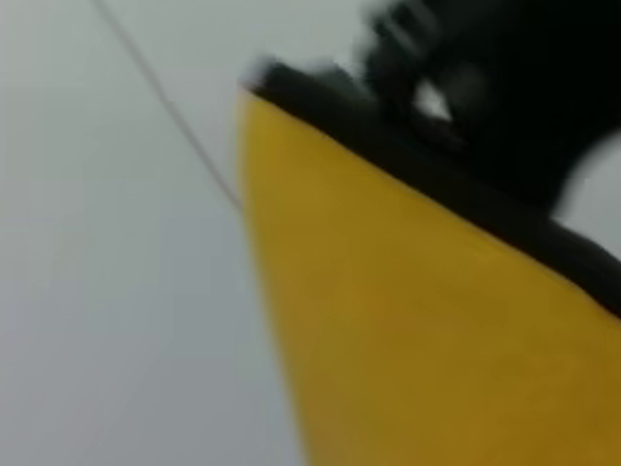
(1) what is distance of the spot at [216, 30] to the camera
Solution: Depth: 0.782 m.
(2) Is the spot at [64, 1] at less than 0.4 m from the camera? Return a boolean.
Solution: False
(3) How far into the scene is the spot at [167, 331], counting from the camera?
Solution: 0.658 m from the camera.
